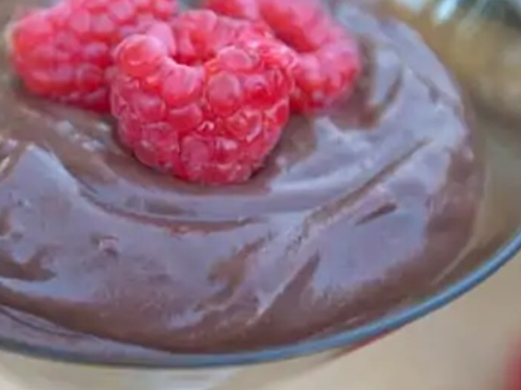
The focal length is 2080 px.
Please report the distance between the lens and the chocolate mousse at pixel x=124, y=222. The camera depth at the chocolate mousse at pixel x=124, y=222 is 0.235 meters.
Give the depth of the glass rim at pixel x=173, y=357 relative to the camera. Judging by eye, the glass rim at pixel x=173, y=357 is 0.224 meters from the camera.
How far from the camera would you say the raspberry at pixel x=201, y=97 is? From the lens, the raspberry at pixel x=201, y=97 is about 0.234 meters away.
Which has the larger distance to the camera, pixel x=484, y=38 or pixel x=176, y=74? In this photo, of pixel x=484, y=38 and pixel x=176, y=74, the more distant one is pixel x=484, y=38.
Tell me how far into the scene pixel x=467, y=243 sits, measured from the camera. The camera depth at pixel x=467, y=243 is 0.247 meters.
